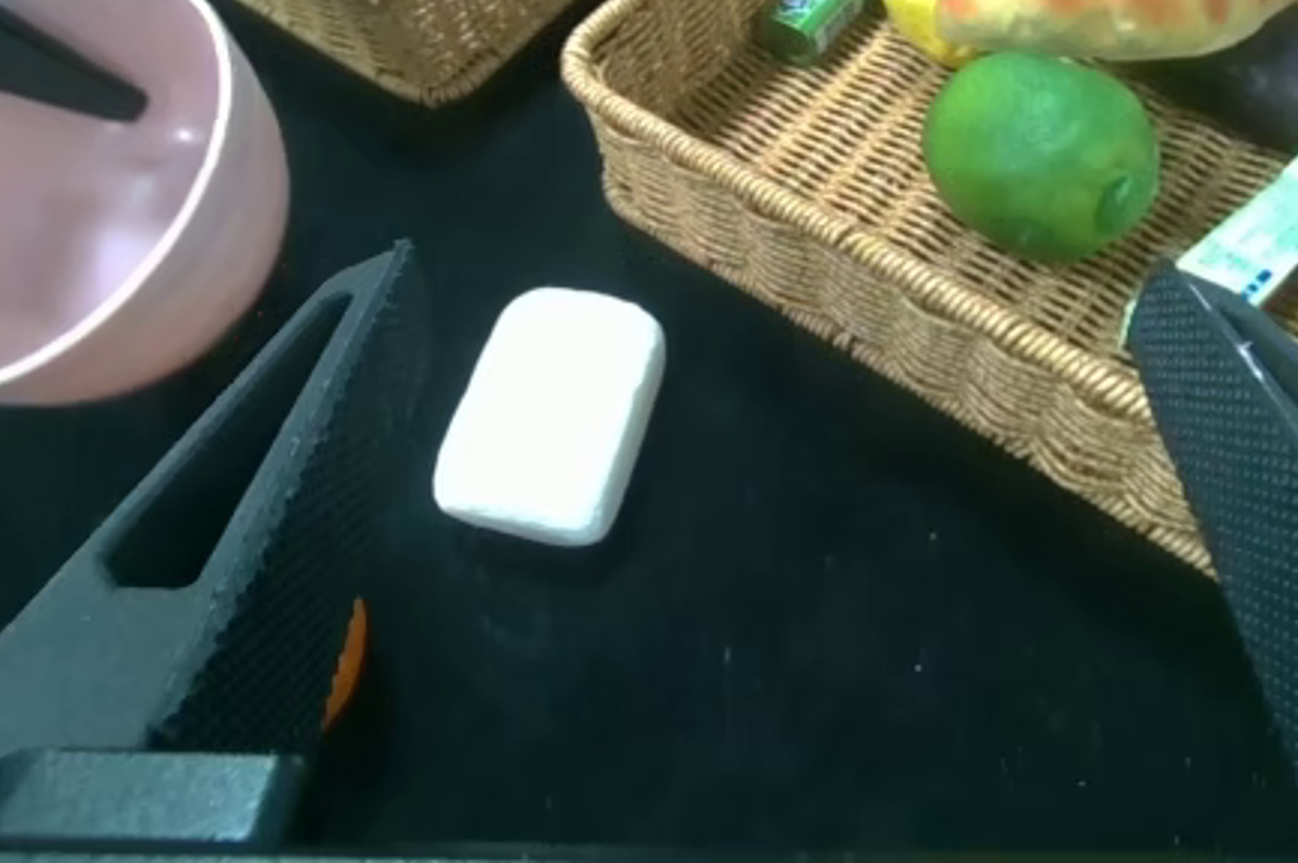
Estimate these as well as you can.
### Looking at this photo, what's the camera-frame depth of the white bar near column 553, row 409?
About 32.2 cm.

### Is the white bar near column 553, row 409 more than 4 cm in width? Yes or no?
Yes.

